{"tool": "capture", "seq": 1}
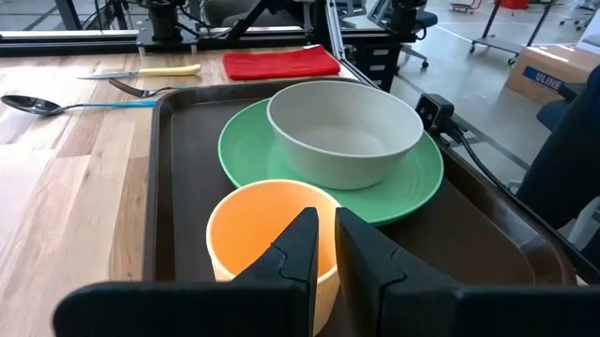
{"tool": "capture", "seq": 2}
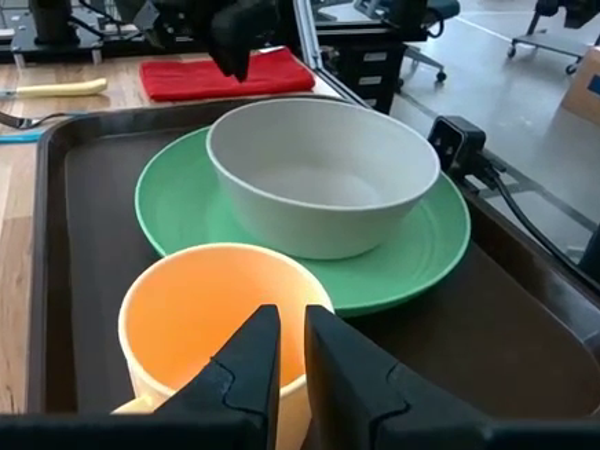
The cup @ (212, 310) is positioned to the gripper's left.
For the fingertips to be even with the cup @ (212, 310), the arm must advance 104mm.
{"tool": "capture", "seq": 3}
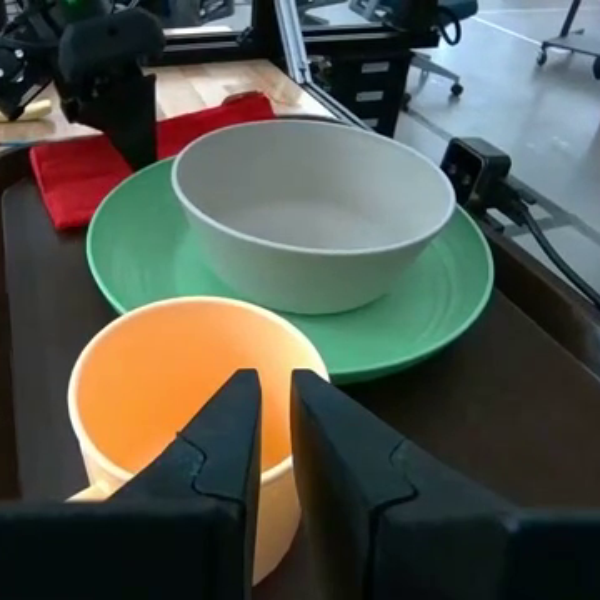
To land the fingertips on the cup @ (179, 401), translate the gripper 33mm left, 62mm down and 106mm forward.
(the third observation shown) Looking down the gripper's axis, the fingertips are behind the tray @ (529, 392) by 171mm.
